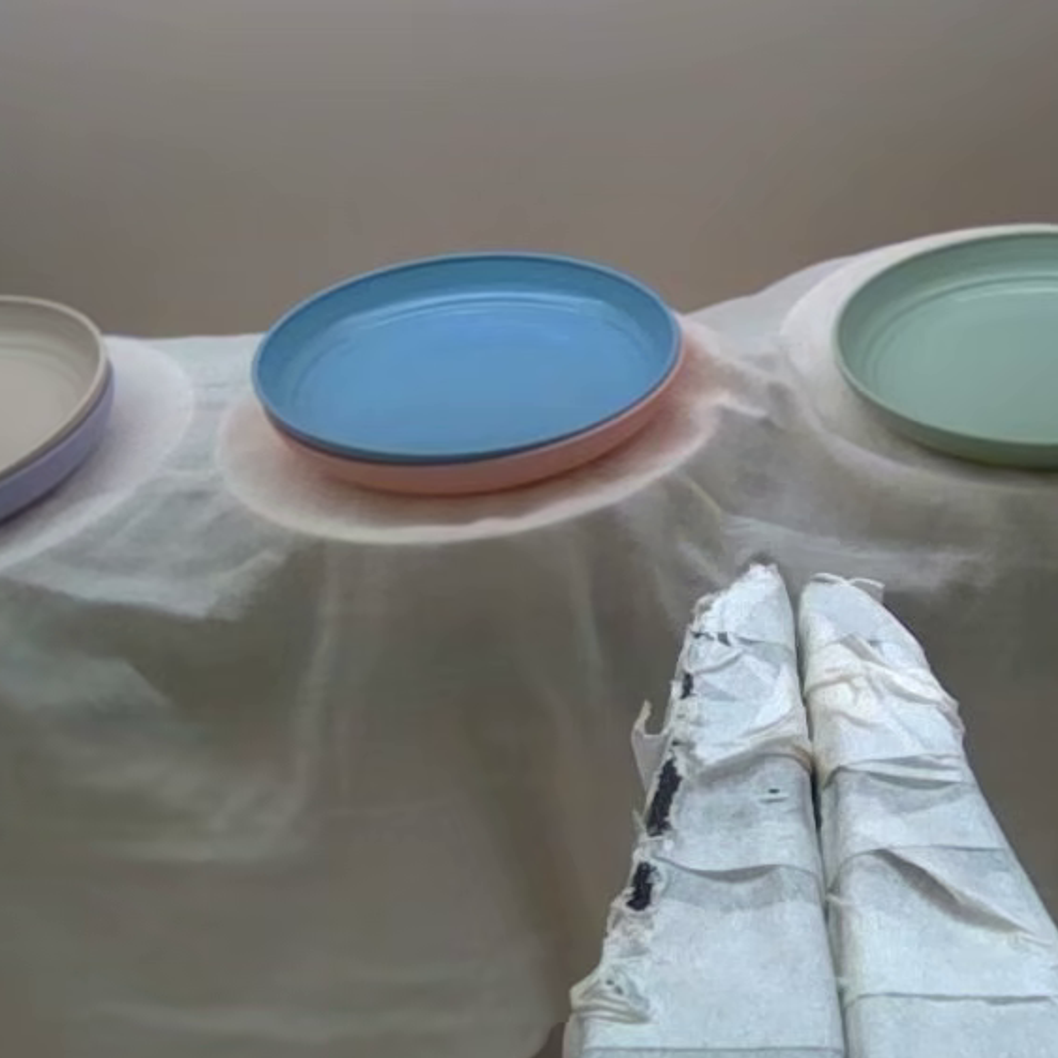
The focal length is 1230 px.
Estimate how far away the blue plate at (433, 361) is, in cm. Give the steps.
True span ≈ 20.0 cm
Edge pixels: (256, 387), (678, 327)
Apparent span = √((678 - 256)² + (387 - 327)²) = 426 px
Depth = focal length · true span / apparent span = 1230 · 20.0 / 426 = 57.7 cm
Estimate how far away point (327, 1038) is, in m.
0.519
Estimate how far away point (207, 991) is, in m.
0.510
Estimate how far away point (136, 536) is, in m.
0.525
